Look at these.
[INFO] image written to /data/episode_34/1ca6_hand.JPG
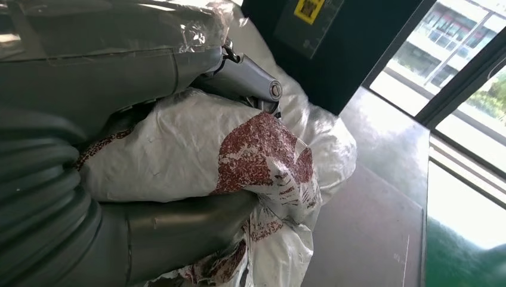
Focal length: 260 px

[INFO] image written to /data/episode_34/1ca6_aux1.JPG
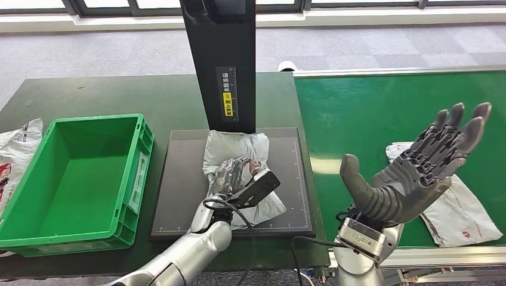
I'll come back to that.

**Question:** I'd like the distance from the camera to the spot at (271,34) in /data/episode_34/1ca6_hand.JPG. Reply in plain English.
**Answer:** It's about 0.310 m away.

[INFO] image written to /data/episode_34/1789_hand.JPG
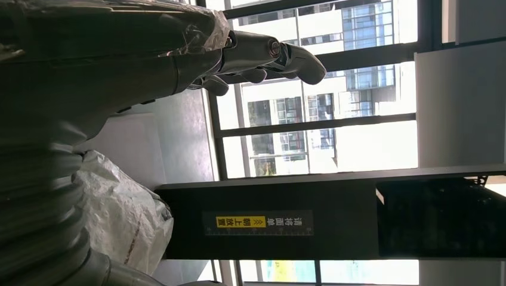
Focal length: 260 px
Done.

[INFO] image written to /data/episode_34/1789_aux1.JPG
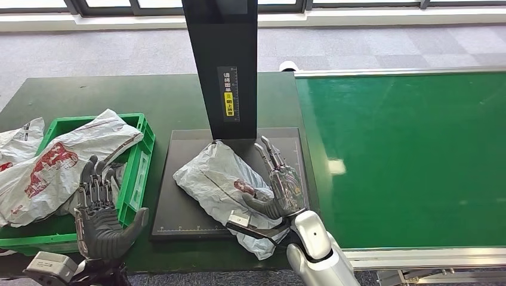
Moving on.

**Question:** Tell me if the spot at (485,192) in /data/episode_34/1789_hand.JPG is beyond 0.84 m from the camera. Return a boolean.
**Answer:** False

